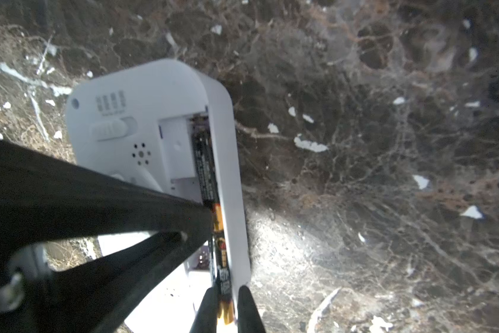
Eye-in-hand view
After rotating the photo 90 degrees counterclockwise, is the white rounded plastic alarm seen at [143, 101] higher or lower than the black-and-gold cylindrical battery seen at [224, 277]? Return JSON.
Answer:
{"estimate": "lower"}
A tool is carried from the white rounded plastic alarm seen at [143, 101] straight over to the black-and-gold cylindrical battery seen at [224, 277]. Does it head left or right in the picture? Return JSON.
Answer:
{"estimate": "right"}
